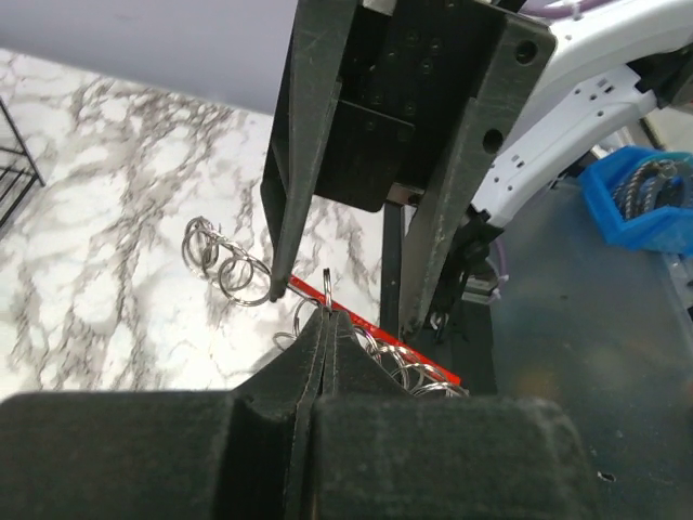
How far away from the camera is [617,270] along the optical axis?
0.73 metres

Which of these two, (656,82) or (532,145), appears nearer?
(656,82)

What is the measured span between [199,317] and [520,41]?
0.44m

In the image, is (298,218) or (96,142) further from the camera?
(96,142)

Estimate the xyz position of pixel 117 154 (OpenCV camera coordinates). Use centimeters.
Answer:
(-32.9, -15.7, 59.7)

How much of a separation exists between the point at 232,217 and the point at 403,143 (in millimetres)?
441

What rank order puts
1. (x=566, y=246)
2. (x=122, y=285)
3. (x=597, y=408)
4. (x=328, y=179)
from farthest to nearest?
(x=566, y=246) > (x=597, y=408) > (x=122, y=285) > (x=328, y=179)

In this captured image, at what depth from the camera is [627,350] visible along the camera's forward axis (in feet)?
2.08

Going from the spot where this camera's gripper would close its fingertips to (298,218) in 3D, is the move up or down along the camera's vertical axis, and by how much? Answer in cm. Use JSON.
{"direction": "up", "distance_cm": 3.5}

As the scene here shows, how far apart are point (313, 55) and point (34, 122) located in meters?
0.63

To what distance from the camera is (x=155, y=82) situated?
72.3 cm

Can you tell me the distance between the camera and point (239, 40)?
0.66 metres

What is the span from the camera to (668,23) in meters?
0.32

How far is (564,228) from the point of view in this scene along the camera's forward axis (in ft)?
2.47

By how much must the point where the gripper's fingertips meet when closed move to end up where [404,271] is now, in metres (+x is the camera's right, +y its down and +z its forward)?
(0.030, -0.016, 0.037)

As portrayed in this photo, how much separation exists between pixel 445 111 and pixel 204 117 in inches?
23.57

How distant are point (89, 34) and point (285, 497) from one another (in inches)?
32.76

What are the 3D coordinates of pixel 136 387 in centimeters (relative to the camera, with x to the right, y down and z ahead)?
(-22.1, 12.7, 43.8)

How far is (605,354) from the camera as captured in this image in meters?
0.62

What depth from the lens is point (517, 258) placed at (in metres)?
0.68

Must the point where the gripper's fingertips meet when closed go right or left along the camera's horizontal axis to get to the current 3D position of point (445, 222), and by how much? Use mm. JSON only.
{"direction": "right", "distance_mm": 42}

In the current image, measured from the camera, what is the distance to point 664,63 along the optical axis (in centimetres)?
37.4

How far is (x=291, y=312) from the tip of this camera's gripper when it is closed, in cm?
38.9

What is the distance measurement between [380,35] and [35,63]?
2.415ft

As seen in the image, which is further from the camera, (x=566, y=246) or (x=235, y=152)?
(x=566, y=246)

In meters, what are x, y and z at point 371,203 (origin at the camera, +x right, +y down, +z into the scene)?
(0.011, -0.031, 0.212)

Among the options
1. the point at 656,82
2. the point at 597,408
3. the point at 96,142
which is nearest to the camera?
the point at 656,82
